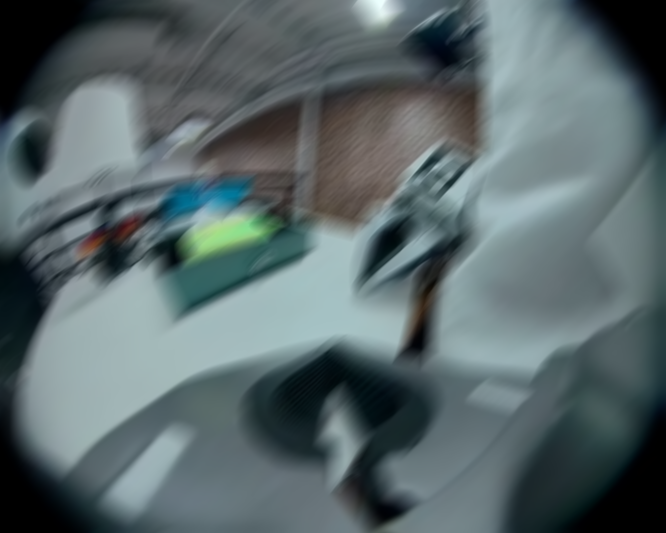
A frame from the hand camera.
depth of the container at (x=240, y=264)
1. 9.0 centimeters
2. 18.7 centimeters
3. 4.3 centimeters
2
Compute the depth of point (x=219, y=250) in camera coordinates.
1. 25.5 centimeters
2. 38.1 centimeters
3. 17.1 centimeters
3
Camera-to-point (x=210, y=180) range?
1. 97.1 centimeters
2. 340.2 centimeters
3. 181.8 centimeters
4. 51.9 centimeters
4
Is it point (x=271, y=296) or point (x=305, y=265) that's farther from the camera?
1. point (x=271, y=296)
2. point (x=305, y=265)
2
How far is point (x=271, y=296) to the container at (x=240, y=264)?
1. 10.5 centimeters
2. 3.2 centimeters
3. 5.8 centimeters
3
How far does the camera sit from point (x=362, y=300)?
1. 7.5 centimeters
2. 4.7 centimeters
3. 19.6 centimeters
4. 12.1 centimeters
3
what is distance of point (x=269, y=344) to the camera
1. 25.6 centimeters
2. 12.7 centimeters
2
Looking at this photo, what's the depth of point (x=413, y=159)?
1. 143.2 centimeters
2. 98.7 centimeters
1
